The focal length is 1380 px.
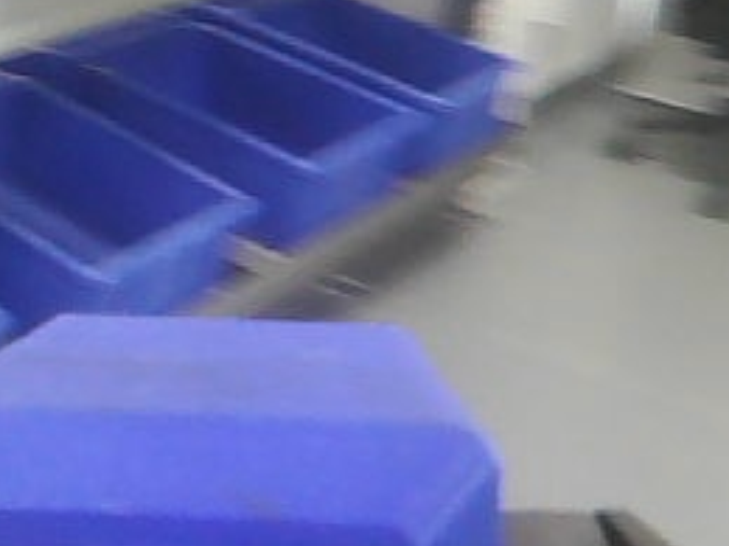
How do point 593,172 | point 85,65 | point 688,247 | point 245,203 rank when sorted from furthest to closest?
point 593,172, point 688,247, point 85,65, point 245,203

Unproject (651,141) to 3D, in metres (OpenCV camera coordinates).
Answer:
(0.667, -0.312, 3.376)

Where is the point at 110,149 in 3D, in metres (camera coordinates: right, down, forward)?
(-0.358, -0.176, 1.945)

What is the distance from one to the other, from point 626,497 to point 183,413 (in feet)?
6.360

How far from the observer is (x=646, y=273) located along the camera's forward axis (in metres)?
2.692

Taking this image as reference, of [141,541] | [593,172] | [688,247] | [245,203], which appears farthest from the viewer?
[593,172]

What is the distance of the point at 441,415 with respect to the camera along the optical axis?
0.100 meters

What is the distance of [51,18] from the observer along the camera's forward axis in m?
1.485

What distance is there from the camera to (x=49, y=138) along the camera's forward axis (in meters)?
2.005

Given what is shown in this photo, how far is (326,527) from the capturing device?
0.276 ft

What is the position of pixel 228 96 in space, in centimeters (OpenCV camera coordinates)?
(-23.5, -30.9, 241.0)

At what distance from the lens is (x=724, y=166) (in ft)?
10.416

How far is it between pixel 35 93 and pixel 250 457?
199.2cm

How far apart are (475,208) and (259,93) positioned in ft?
2.286

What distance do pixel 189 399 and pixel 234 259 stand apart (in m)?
1.889

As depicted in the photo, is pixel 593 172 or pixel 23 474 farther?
pixel 593 172

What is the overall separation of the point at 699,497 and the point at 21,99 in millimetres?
1119

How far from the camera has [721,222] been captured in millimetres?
2961

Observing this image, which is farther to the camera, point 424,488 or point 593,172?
point 593,172

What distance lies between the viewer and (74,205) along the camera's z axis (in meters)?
1.998

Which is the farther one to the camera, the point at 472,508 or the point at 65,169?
the point at 65,169

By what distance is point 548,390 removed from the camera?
88.10 inches

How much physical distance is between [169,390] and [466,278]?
98.51 inches
